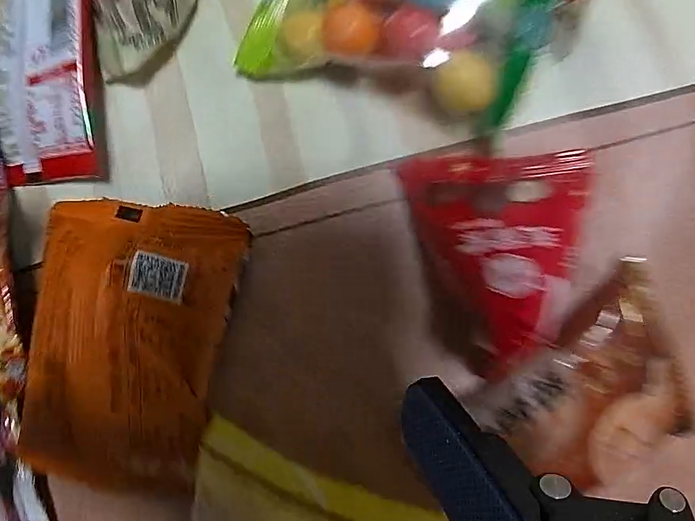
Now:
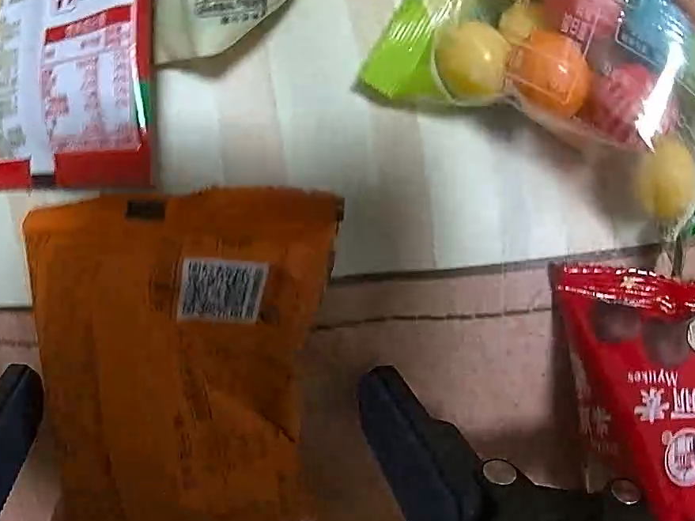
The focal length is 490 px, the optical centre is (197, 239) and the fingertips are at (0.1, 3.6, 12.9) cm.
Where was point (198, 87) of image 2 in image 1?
[133, 93]
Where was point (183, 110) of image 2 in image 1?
[124, 112]
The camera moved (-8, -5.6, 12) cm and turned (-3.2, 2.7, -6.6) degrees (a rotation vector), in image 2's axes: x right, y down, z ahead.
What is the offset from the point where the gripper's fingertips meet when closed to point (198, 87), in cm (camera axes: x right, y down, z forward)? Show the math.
Same point in image 1: (133, 93)
Lens distortion: too large to triangulate
Depth ≈ 11.6 cm
Right of the camera = (x - centre x) × depth / focal length = (198 - 197) × 11.6 / 490 = 0.0 cm
Down from the camera = (y - centre y) × depth / focal length = (87 - 239) × 11.6 / 490 = -3.6 cm
From the fingertips = (right, down, depth) - fingertips = (0.0, -3.6, 11.6) - (0.1, 3.6, 12.9) = (-0.1, -7.2, -1.3) cm
Is that point where the fingertips would close? no
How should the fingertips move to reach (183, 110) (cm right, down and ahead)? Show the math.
Same point in image 1: (124, 112)
Lens distortion: too large to triangulate
Depth ≈ 11.7 cm
Right of the camera = (x - centre x) × depth / focal length = (183 - 197) × 11.7 / 490 = -0.3 cm
Down from the camera = (y - centre y) × depth / focal length = (110 - 239) × 11.7 / 490 = -3.1 cm
From the fingertips = (right, down, depth) - fingertips = (-0.3, -3.1, 11.7) - (0.1, 3.6, 12.9) = (-0.4, -6.7, -1.2) cm
Is that point where the fingertips would close? no
